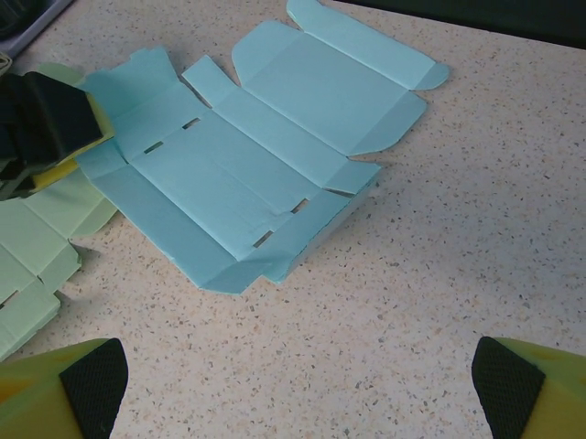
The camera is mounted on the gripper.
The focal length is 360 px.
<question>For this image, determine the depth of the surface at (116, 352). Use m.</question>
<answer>Its depth is about 0.09m.</answer>
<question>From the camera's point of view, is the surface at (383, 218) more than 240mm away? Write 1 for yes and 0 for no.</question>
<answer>1</answer>
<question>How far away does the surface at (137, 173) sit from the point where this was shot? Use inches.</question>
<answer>Roughly 14in.</answer>
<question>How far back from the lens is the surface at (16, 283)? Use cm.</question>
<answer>I'd estimate 31cm.</answer>
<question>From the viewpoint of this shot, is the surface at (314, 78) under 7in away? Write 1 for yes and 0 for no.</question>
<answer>0</answer>
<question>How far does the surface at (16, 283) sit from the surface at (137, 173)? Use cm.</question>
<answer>Estimated: 14cm.</answer>
